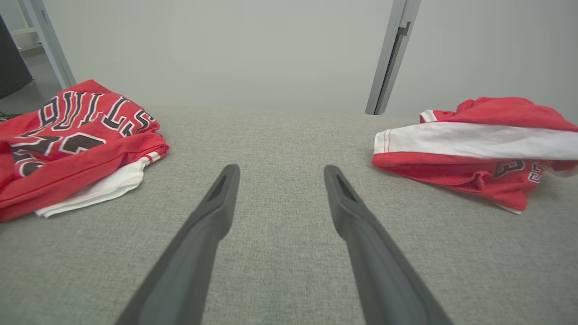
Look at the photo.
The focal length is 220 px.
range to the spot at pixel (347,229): 8cm.
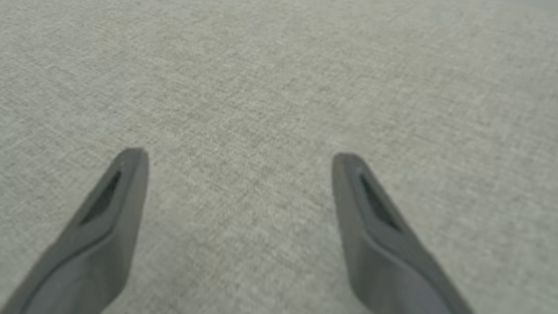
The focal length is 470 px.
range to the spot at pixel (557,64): 17cm.
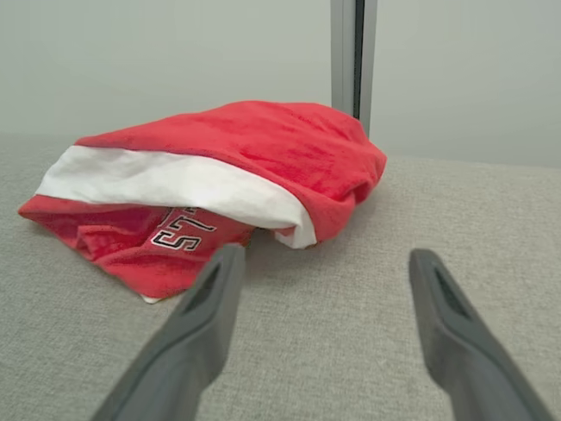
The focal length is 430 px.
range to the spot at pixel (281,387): 19cm.
